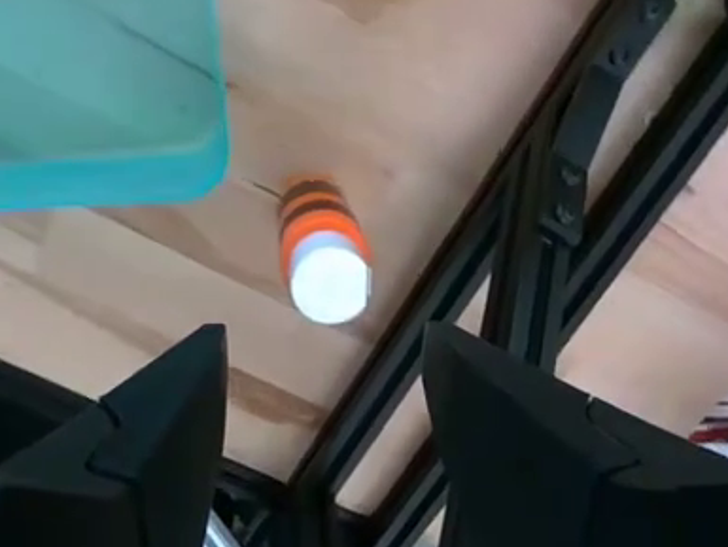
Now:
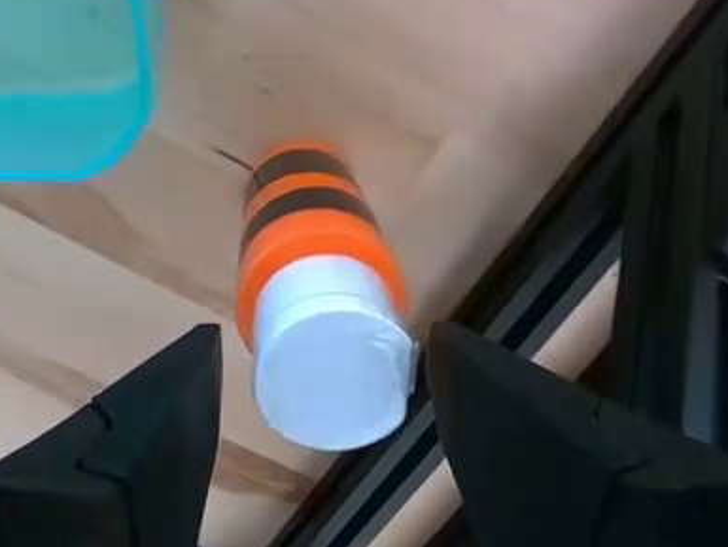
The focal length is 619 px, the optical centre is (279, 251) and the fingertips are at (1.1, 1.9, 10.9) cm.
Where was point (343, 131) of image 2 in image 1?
[335, 169]
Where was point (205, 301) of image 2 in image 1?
[254, 285]
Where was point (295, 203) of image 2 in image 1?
[308, 208]
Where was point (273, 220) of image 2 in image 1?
[296, 218]
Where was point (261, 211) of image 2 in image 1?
[289, 215]
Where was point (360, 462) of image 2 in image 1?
[355, 396]
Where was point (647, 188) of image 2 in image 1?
[512, 194]
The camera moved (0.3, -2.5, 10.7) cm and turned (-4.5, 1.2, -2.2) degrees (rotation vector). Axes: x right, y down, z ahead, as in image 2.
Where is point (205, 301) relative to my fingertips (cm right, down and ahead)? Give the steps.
Same point in image 1: (254, 285)
Lens distortion: small
Without the rotation = (254, 285) rotated by (4.5, -1.2, 2.2) degrees = (241, 235)
Shift in y = 235 − 301 = -66 px
Pixels from centre = 235 − 251 = -16 px
Depth = (focal length × move down − pixels from centre × move ahead) / shift = (619 × (-2.5) − (-16) × 10.7) / (-66) = (-1547.5 − (-171.2)) / (-66) = -1376.3 / (-66) = 20.9 cm
Right of the camera = (x − centre x) × depth / focal length = (205 − 279) × 20.9 / 619 = -2.5 cm
Down from the camera = (y − centre y) × depth / focal length = (301 − 251) × 20.9 / 619 = 1.7 cm
From the fingertips = (right, down, depth) − fingertips = (-2.5, 1.7, 20.9) − (1.1, 1.9, 10.9) = (-3.6, -0.2, 10.0) cm
Would closing now pinch that exact spot? no
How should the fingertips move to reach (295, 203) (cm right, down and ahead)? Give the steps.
Same point in image 1: (308, 208)
Lens distortion: small
Without the rotation = (308, 208) rotated by (4.5, -1.2, 2.2) degrees = (298, 160)
Shift in y = 160 − 203 = -43 px
Pixels from centre = 160 − 251 = -91 px
Depth = (focal length × move down − pixels from centre × move ahead) / shift = (619 × (-2.5) − (-91) × 10.7) / (-43) = (-1547.5 − (-973.7)) / (-43) = -573.8 / (-43) = 13.3 cm
Right of the camera = (x − centre x) × depth / focal length = (295 − 279) × 13.3 / 619 = 0.3 cm
Down from the camera = (y − centre y) × depth / focal length = (203 − 251) × 13.3 / 619 = -1.0 cm
From the fingertips = (right, down, depth) − fingertips = (0.3, -1.0, 13.3) − (1.1, 1.9, 10.9) = (-0.8, -2.9, 2.4) cm
Would closing now pinch that exact spot? no
